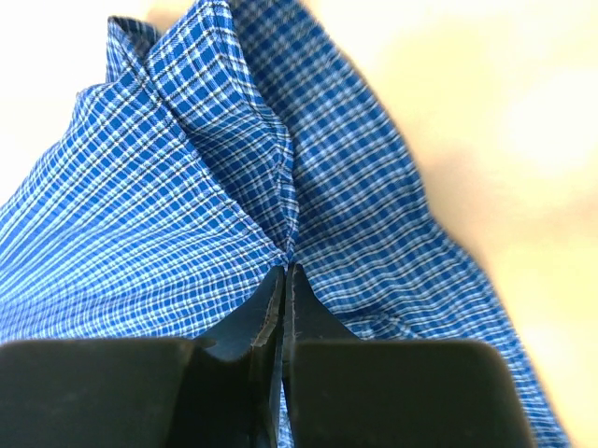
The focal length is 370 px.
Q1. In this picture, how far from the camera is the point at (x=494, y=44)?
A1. around 118 millimetres

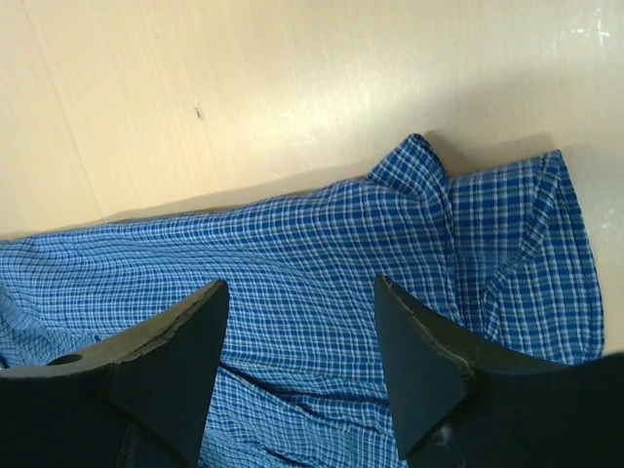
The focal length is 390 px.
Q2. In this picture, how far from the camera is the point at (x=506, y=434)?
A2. around 54 millimetres

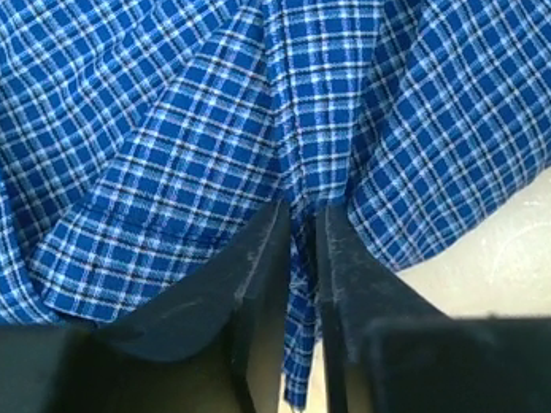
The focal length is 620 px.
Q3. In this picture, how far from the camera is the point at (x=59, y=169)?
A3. around 172 millimetres

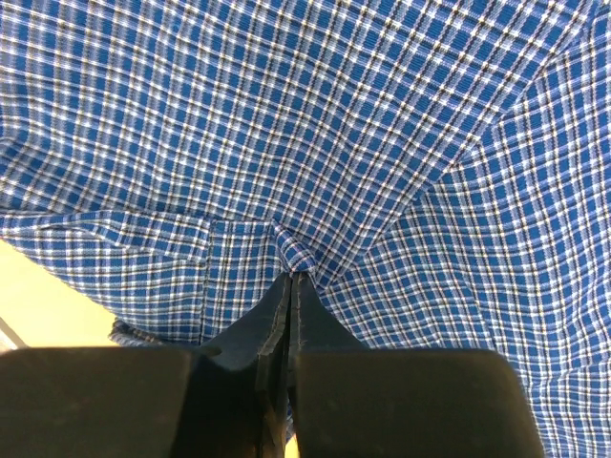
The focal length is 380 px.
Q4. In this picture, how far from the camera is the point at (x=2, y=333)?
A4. around 203 millimetres

